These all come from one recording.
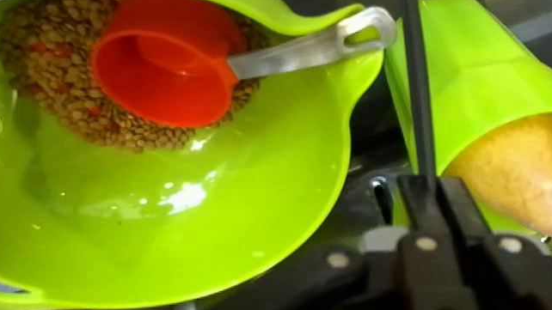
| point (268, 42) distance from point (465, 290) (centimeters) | 20.0 |
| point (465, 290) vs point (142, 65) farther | point (142, 65) |
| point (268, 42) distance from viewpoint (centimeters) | 28.4 |
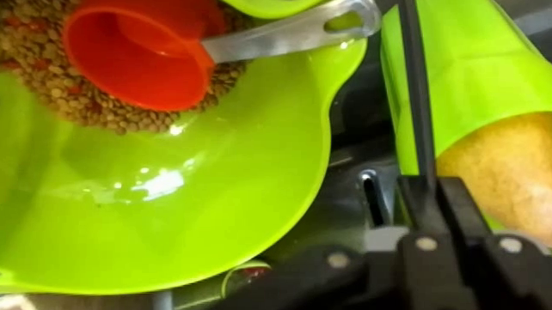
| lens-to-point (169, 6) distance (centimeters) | 24.2 |
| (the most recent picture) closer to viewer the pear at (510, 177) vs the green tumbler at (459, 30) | pear |
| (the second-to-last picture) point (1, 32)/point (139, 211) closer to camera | point (1, 32) |
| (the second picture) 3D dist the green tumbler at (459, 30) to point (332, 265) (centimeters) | 18.1 |
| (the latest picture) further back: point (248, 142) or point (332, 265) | point (248, 142) |
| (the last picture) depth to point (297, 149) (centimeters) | 27.8 |
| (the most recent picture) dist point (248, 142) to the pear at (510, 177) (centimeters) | 12.8 |
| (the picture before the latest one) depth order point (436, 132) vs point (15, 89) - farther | point (15, 89) |
